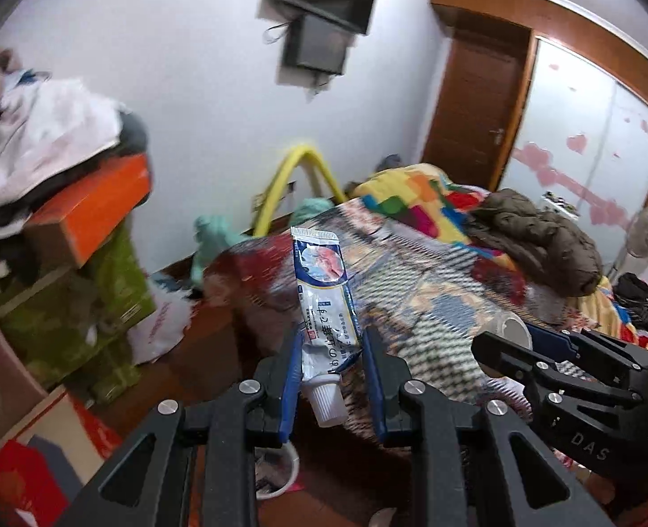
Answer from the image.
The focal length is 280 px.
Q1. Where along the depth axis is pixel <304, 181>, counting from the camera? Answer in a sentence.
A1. Pixel <304, 181> sits about 165.0 cm away.

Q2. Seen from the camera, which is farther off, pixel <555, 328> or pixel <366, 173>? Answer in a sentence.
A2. That would be pixel <366, 173>.

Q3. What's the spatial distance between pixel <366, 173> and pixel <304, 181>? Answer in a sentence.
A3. The distance is about 77.7 cm.

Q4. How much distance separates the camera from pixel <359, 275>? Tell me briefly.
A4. Around 60.8 cm.

